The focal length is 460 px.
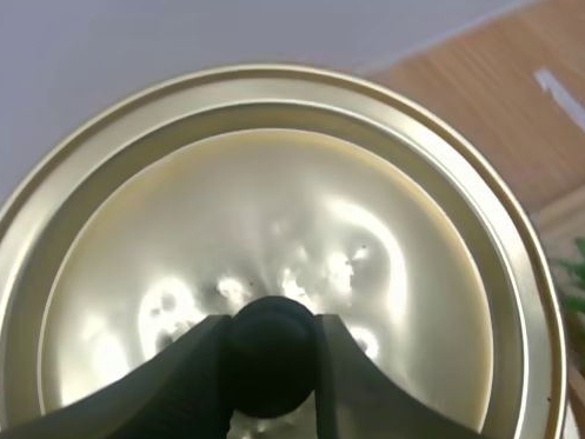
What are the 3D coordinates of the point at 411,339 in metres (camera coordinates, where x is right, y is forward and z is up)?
(0.039, 0.148, -0.040)

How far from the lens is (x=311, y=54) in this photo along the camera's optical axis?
33.9 centimetres

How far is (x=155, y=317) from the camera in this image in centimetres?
15.1

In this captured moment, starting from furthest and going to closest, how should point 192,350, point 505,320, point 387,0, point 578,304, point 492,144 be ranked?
point 387,0, point 492,144, point 578,304, point 505,320, point 192,350

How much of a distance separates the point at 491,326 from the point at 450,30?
10.58 inches

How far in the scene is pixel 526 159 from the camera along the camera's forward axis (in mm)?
297

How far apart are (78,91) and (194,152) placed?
0.231 metres

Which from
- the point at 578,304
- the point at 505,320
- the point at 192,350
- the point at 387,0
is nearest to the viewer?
the point at 192,350

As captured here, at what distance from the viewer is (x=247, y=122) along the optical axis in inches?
6.34

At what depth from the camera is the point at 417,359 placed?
5.79 inches

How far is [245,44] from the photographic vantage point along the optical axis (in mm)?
347

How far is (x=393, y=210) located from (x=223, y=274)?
2.42 inches

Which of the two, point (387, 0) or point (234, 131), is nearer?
point (234, 131)

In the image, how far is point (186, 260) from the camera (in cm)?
15.5

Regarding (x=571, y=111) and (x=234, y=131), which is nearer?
(x=234, y=131)

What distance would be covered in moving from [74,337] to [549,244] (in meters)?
0.250

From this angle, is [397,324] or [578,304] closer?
[397,324]

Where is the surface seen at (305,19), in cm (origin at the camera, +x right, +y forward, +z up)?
(1.0, 35.0, 15.4)

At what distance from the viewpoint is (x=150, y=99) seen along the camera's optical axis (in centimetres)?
15.7

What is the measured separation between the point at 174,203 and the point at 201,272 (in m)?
0.026

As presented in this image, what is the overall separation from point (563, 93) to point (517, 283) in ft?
0.784

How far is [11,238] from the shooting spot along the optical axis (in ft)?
0.486

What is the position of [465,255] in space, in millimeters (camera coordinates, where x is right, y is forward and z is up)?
(59, 153, -12)
